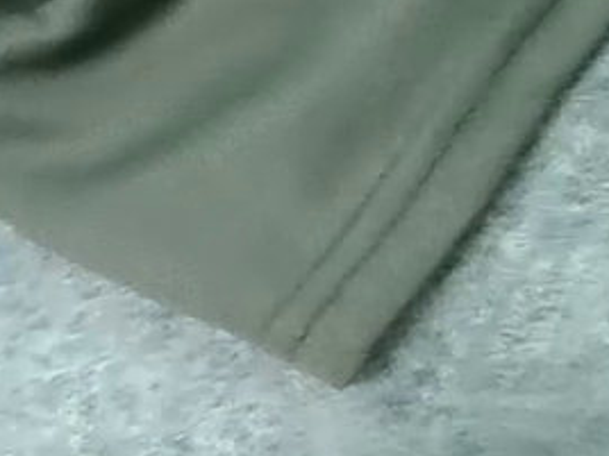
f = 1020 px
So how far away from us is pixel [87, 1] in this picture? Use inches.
about 8.3 in

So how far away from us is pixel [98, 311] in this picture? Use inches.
about 8.4 in

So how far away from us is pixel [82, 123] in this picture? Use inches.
about 8.5 in

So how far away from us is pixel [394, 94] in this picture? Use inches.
about 8.0 in

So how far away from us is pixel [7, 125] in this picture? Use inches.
about 8.5 in

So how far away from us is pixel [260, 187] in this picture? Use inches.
about 7.9 in

